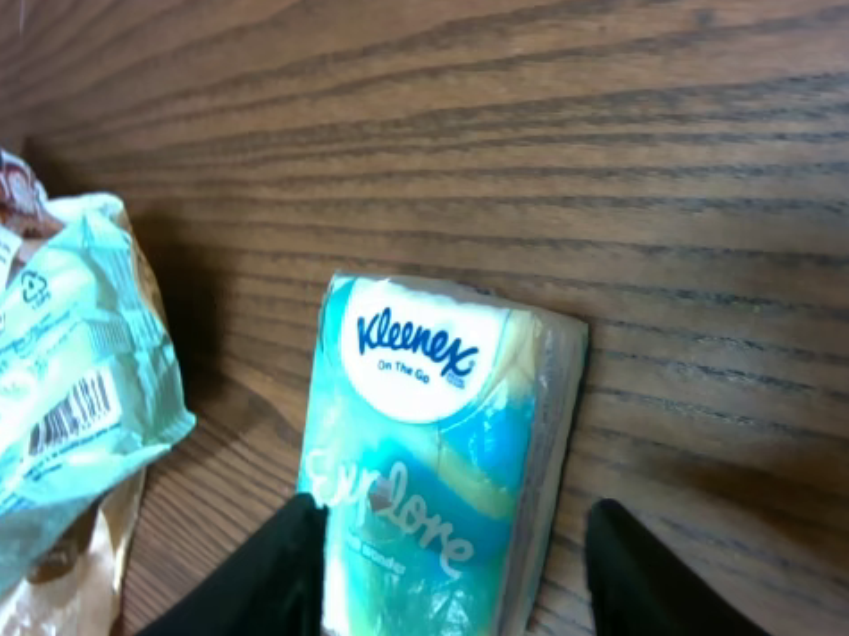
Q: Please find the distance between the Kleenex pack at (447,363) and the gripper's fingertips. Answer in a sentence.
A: From the end effector fingertips to the Kleenex pack at (447,363) it is 28mm.
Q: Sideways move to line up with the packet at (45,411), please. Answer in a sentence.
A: The side offset from the fingertips to the packet at (45,411) works out to 114mm to the left.
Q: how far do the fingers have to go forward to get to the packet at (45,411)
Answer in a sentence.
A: In the gripper's forward direction, the gap from the tips to the packet at (45,411) measures 55mm.
